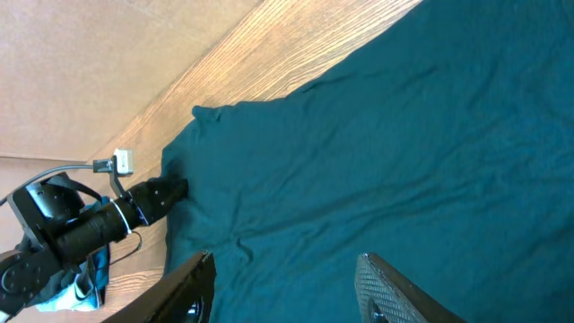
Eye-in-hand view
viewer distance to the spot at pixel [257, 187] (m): 0.423
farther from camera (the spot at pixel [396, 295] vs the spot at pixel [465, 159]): spot at pixel [465, 159]
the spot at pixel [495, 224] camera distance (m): 0.239
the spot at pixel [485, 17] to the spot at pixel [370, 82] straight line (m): 0.116
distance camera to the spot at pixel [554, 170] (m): 0.220
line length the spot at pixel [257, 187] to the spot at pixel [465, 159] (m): 0.262
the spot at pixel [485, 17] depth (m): 0.262
